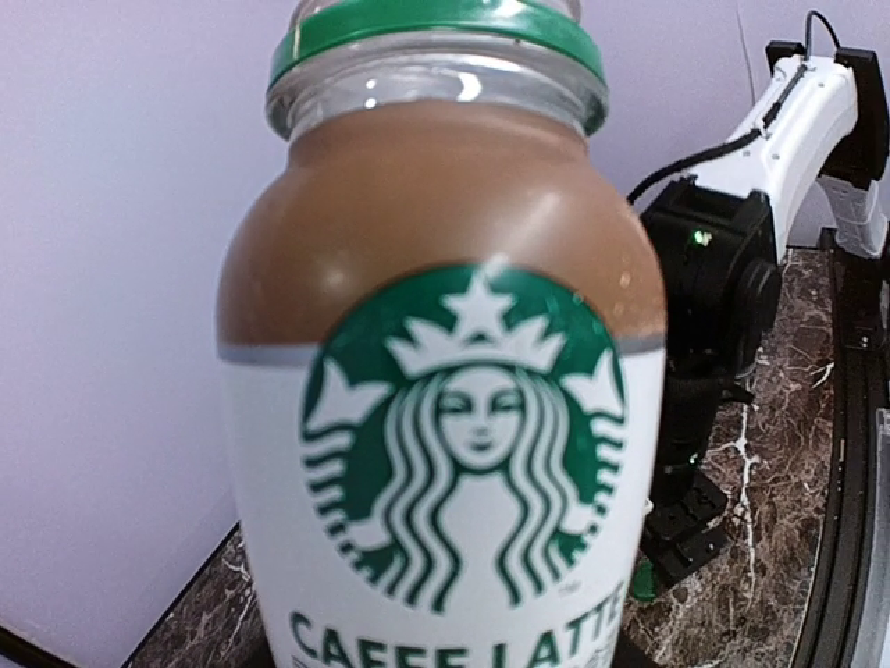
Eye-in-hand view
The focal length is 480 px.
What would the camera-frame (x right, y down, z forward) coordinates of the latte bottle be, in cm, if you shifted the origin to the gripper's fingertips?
(-0.2, -5.6, -4.4)

